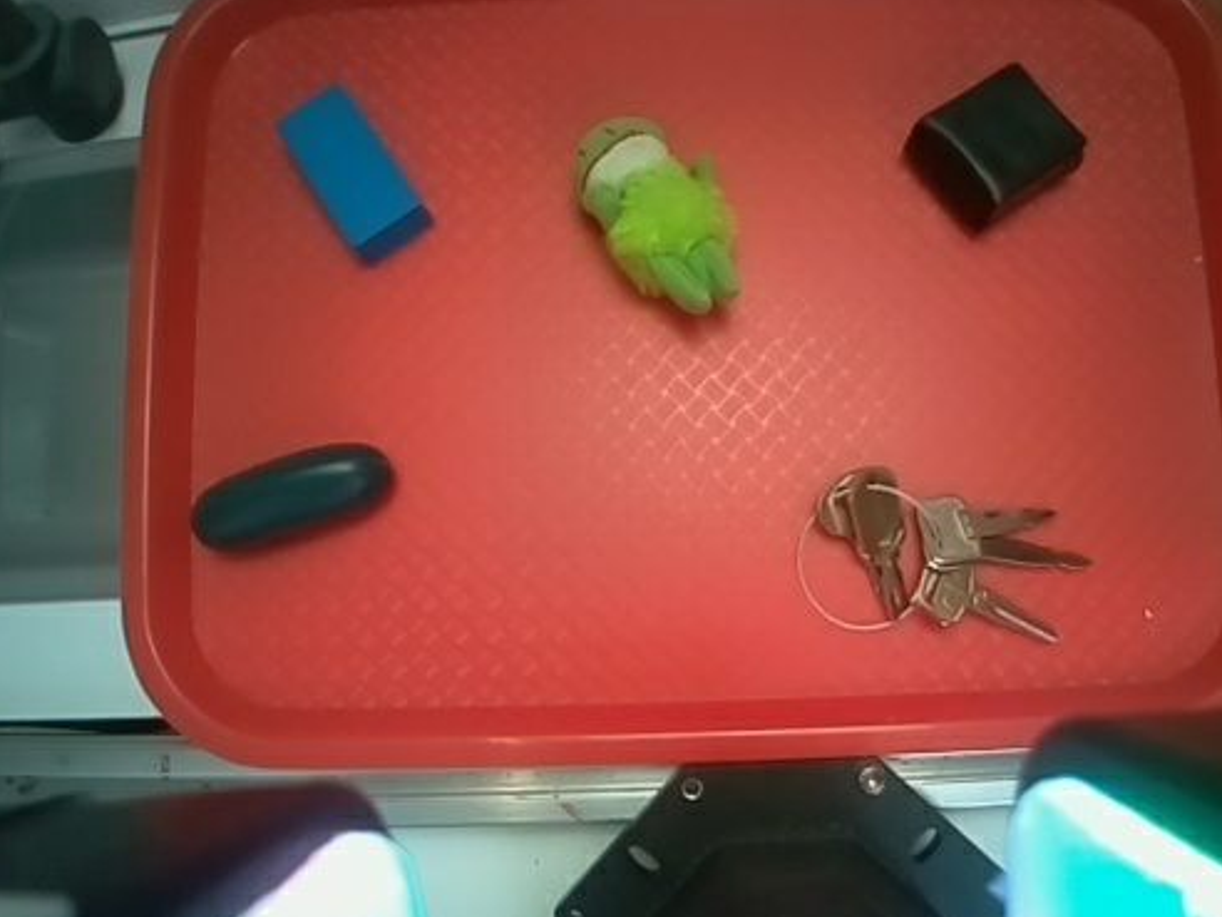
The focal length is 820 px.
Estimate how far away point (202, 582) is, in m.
0.283
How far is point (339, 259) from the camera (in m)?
0.291
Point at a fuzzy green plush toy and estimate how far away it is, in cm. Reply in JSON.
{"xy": [659, 217], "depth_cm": 26.1}
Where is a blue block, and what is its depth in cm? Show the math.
Pixel: (353, 170)
Opposite edges: (317, 197), (388, 151)
Span in the image = √((388 − 317)² + (197 − 151)²) = 85 px
Physical span ≈ 3.0 cm
Distance from the camera = focal length × physical span ÷ span in the image = 820 × 3.0 ÷ 85 = 28.9 cm
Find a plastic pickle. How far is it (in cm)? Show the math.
Pixel: (291, 495)
Opposite edges: (192, 529), (388, 463)
Span in the image = √((388 − 192)² + (529 − 463)²) = 207 px
Physical span ≈ 7.0 cm
Distance from the camera = focal length × physical span ÷ span in the image = 820 × 7.0 ÷ 207 = 27.7 cm
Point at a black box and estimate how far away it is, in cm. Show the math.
Pixel: (994, 145)
Opposite edges: (932, 188), (1056, 105)
Span in the image = √((1056 − 932)² + (188 − 105)²) = 149 px
Physical span ≈ 5.3 cm
Distance from the camera = focal length × physical span ÷ span in the image = 820 × 5.3 ÷ 149 = 29.2 cm
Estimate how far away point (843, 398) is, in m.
0.295
